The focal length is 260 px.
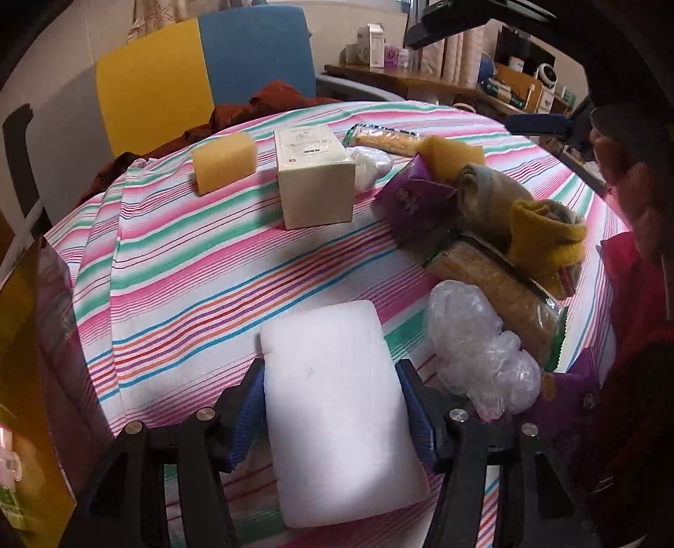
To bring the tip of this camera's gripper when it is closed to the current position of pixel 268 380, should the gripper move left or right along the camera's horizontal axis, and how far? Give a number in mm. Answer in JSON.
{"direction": "left", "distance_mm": 26}

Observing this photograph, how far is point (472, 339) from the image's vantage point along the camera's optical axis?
0.102m

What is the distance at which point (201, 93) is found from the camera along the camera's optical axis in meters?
0.562

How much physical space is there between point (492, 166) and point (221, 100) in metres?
0.806

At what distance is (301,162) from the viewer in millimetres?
156

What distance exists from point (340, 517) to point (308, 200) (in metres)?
0.179

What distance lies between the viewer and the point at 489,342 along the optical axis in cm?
9.7

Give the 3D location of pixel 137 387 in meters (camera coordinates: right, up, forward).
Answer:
(-0.111, -0.053, 0.112)

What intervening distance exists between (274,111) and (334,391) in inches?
17.52

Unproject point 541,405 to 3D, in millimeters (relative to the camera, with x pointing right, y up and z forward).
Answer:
(104, -55, 88)

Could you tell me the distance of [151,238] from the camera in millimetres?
186

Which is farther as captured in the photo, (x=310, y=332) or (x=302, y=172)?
(x=302, y=172)

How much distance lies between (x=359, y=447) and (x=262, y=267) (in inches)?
4.93

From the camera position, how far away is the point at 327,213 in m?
0.183

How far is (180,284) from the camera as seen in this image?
157mm

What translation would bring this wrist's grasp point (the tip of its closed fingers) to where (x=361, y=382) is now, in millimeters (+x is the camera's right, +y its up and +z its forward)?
(13, -2, -28)

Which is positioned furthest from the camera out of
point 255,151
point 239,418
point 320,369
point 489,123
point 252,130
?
point 489,123

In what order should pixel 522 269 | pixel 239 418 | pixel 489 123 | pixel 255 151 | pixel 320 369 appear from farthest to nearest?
pixel 489 123 > pixel 255 151 > pixel 522 269 > pixel 320 369 > pixel 239 418

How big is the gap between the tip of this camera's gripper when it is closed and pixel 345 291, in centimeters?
4.5

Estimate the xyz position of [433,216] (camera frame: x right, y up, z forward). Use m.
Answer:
(0.074, 0.057, 0.173)

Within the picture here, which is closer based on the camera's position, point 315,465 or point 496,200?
point 315,465

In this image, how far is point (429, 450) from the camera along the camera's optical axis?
0.064 m

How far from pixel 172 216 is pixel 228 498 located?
229 millimetres

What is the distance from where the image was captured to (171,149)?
22.17 inches

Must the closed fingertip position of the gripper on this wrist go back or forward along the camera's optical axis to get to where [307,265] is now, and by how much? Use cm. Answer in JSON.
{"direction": "forward", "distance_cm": 3.7}

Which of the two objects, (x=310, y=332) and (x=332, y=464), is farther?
(x=310, y=332)

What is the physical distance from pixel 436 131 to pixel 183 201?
37.8cm
